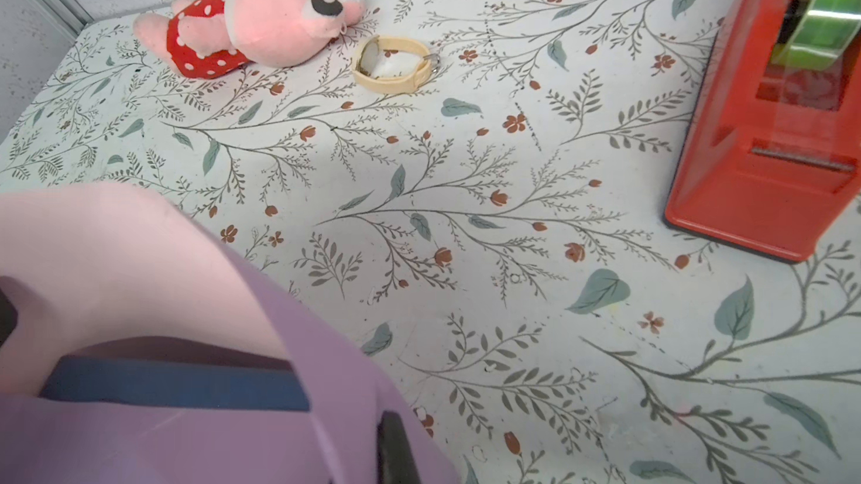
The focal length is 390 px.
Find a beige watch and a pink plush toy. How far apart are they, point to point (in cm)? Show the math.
Beige watch: at (386, 85), depth ≈ 32.0 cm
Pink plush toy: at (268, 21), depth ≈ 33.0 cm
Difference across the image ≈ 11.2 cm
Depth difference = 33.0 − 32.0 = 1.0 cm
Straight-line distance = √(difference across the image² + depth difference²) = √(11.2² + 1.0²) = 11.2 cm
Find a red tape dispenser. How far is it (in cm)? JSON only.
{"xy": [775, 168], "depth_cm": 16.6}
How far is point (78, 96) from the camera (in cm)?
49.5
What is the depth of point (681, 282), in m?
0.210
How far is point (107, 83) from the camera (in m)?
0.491
